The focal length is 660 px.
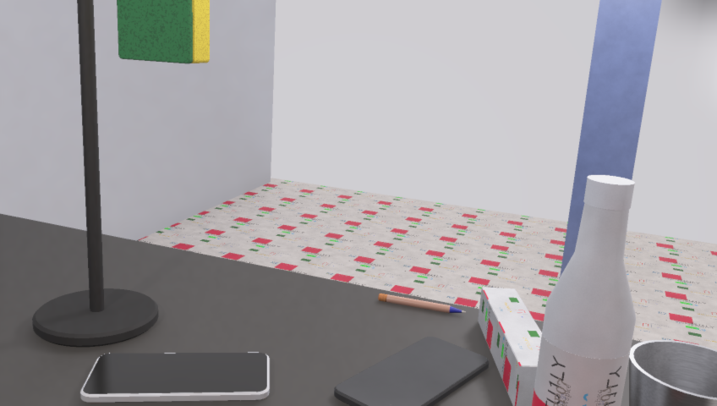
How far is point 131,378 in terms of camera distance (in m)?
0.587

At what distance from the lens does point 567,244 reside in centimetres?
233.3

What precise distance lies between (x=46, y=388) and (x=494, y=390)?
0.401 metres

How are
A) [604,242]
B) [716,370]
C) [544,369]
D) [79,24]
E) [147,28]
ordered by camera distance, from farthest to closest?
[79,24]
[147,28]
[716,370]
[544,369]
[604,242]

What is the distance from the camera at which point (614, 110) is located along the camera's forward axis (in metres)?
2.188

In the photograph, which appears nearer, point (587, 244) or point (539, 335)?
point (587, 244)

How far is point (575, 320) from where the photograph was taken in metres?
0.444

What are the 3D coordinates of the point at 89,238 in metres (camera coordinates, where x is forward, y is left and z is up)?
(0.681, 0.276, -0.036)

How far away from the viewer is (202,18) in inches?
23.10

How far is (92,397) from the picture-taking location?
1.831 ft

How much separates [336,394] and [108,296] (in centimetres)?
31.0

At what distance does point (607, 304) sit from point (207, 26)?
0.407 m

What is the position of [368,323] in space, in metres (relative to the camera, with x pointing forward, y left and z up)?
(0.749, -0.011, -0.136)

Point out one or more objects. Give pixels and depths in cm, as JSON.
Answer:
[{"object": "pen", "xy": [418, 304], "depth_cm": 79.6}, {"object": "box", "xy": [511, 341], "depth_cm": 62.8}, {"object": "phone", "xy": [177, 377], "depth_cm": 59.4}, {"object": "bottle", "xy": [590, 308], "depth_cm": 44.1}]

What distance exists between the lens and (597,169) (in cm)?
224.6

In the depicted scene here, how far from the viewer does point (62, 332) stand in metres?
0.652

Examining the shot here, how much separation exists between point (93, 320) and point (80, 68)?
25.4cm

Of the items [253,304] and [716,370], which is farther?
[253,304]
